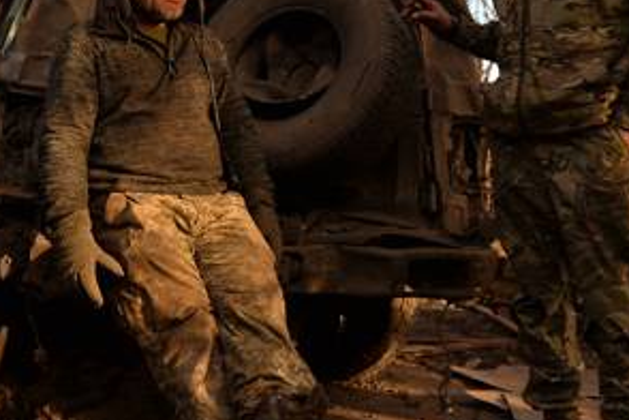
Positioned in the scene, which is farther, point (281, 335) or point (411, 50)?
point (411, 50)

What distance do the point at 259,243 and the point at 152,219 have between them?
14.4 inches

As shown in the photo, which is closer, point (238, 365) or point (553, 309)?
point (238, 365)

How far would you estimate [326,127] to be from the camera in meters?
3.87

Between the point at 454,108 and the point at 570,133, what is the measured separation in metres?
0.89

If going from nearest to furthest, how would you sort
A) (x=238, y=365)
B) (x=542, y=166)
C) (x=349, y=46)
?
1. (x=238, y=365)
2. (x=542, y=166)
3. (x=349, y=46)

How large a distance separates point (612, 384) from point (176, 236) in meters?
1.53

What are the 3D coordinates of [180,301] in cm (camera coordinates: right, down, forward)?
(-40, 27, 283)

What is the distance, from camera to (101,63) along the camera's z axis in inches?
124

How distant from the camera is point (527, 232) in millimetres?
3528

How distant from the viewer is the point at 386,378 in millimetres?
5285

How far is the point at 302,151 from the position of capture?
3.92m

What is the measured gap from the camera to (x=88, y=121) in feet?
10.1

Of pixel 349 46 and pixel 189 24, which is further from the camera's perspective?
pixel 349 46

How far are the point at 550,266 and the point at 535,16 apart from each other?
2.93 ft

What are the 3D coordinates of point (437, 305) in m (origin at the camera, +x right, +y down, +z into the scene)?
(1.10, 0.85, 8.83)

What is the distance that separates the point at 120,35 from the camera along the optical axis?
10.6 ft

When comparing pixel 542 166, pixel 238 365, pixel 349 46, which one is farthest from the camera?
pixel 349 46

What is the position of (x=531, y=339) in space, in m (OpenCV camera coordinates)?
(0.77, 0.46, 3.55)

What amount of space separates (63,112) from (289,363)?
1.11 meters

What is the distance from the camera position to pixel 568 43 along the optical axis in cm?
331

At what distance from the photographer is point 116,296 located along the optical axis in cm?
293

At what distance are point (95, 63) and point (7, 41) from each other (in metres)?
1.31
